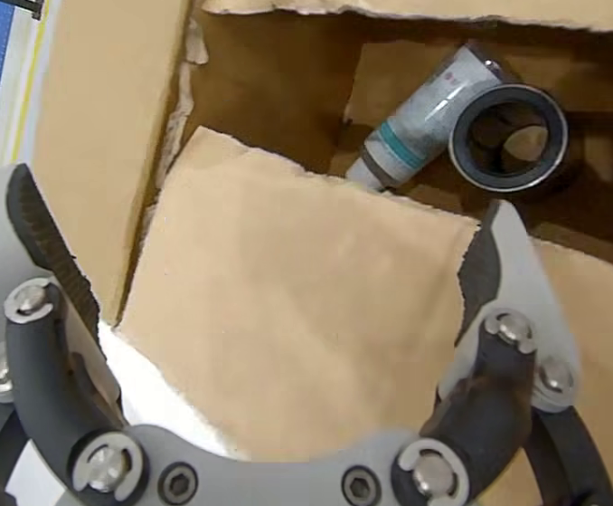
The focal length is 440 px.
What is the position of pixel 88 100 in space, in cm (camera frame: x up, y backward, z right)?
(9.4, -24.7, -13.6)

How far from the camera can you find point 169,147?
22.1 cm

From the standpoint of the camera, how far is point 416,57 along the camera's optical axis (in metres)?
0.292

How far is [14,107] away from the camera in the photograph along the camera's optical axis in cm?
239.4

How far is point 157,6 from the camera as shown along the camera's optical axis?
0.208 m

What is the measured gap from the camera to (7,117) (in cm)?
239.4

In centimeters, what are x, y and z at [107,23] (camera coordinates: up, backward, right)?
(13.7, -23.2, -12.0)

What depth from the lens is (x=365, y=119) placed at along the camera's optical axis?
12.56 inches

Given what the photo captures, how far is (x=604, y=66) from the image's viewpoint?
0.237 metres

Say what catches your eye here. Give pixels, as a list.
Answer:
- tube [420, 121]

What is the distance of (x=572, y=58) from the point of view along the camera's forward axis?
0.244 meters
